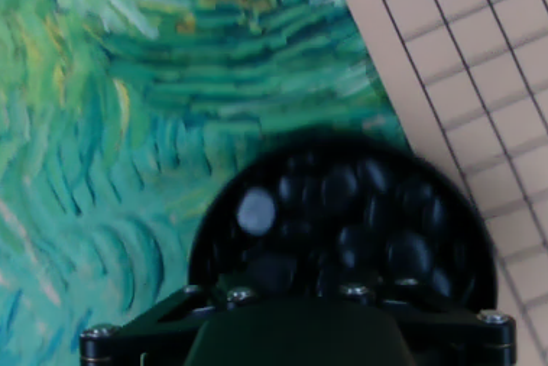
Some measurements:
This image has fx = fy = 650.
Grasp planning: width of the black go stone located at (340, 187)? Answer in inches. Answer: 0.6
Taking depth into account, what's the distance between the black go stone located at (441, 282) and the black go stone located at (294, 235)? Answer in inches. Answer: 2.6
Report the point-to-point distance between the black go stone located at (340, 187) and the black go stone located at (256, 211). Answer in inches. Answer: 1.5
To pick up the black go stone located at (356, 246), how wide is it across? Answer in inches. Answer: 0.6
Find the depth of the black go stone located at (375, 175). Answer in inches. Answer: 11.1
